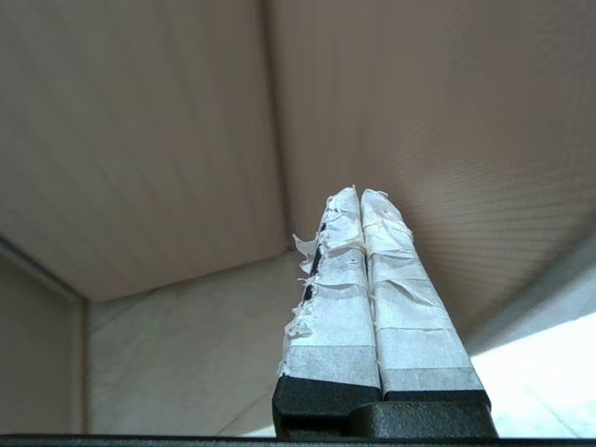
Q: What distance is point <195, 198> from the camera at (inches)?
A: ~26.2 inches
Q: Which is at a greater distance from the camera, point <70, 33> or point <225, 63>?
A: point <225, 63>
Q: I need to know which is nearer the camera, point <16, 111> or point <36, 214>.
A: point <16, 111>
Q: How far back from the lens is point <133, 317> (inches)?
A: ~35.2 inches
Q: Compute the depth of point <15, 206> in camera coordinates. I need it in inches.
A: ~22.6 inches
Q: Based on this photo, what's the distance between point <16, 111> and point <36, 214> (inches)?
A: ~7.5 inches
